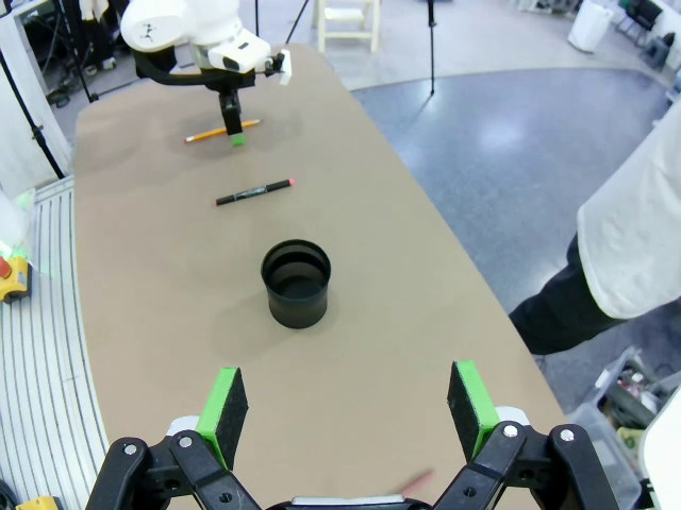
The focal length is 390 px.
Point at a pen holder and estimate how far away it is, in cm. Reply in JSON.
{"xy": [296, 266], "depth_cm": 50.9}
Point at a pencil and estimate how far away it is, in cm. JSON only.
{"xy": [187, 140], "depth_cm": 67.6}
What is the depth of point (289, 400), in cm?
47.2
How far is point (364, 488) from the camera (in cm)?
42.3
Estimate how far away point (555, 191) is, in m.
2.02
